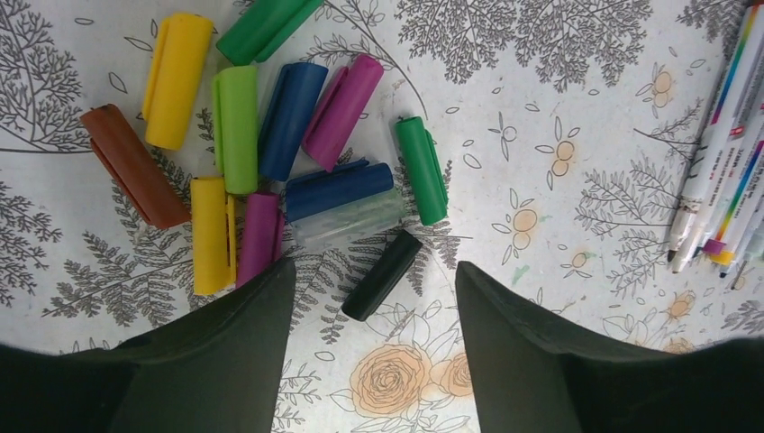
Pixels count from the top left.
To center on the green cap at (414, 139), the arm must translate right.
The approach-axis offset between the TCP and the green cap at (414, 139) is 3.5cm.
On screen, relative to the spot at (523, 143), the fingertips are lower.
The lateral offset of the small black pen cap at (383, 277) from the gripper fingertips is 0.2cm right.
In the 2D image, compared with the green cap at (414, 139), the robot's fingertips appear lower.
